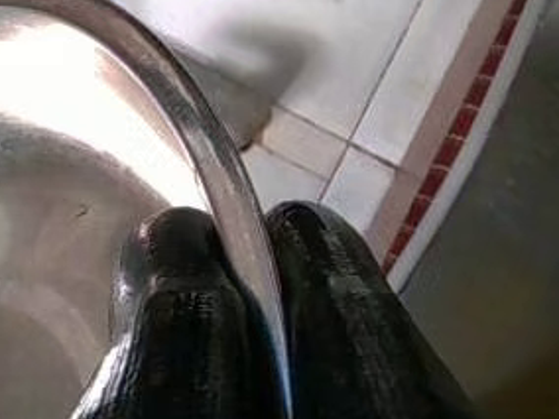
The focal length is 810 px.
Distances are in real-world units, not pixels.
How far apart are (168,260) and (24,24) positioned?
0.207 feet

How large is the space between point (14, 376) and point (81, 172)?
0.140 feet

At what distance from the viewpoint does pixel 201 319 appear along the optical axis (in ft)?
0.244

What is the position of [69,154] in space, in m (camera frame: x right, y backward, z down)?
(-0.039, -0.144, -0.010)

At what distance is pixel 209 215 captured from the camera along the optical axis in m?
0.093

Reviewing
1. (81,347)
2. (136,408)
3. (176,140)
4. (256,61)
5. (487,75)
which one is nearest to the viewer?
(136,408)

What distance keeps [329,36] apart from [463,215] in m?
0.165

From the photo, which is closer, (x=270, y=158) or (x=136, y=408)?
(x=136, y=408)

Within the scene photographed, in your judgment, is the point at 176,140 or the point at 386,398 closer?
the point at 386,398

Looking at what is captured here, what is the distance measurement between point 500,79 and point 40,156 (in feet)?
1.147

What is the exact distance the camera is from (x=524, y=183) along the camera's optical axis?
455 mm

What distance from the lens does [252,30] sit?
53.1 cm

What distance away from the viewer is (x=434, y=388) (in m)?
0.068

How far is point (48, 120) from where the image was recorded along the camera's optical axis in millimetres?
143

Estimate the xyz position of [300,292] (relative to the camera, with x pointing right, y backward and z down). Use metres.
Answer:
(0.002, -0.079, 0.008)

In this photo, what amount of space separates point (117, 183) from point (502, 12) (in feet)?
1.336

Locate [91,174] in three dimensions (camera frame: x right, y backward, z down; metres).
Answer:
(-0.035, -0.143, -0.006)

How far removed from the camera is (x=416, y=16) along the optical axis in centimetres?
54.6

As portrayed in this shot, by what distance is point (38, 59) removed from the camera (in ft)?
0.437

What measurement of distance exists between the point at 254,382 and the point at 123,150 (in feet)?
0.233

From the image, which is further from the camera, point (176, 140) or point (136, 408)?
point (176, 140)

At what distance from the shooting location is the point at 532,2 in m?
0.448

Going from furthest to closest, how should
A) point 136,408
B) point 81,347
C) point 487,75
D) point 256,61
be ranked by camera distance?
point 256,61
point 487,75
point 81,347
point 136,408
